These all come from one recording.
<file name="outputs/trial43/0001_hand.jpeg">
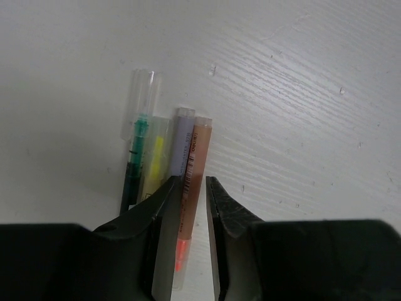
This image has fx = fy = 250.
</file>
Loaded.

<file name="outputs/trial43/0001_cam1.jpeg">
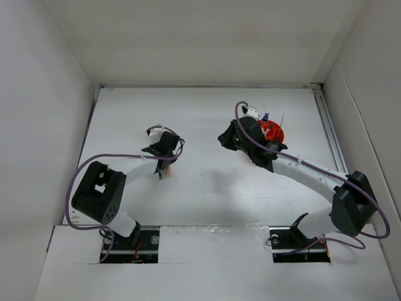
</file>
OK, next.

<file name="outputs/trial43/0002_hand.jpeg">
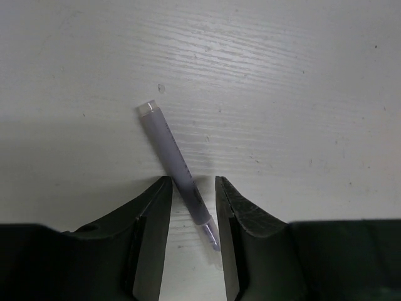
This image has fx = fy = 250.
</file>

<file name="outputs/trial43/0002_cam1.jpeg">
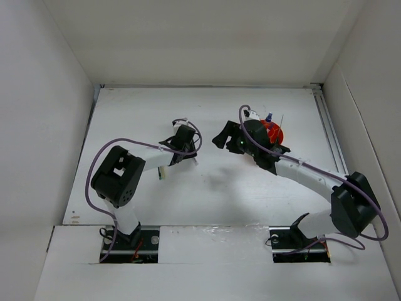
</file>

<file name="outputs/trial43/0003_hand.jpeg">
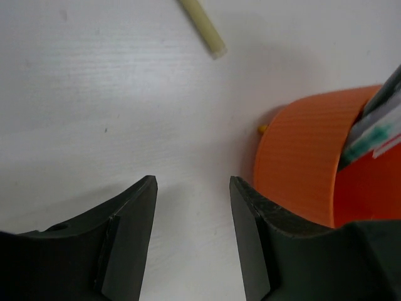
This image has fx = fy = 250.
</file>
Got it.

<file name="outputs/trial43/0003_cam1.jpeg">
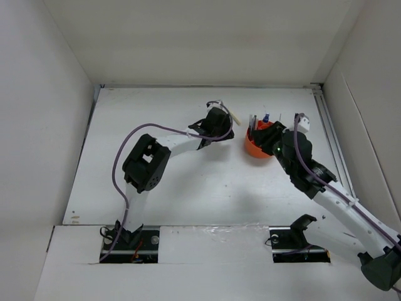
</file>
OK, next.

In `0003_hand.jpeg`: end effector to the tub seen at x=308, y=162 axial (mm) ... 16
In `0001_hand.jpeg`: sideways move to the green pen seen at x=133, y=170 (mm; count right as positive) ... -37
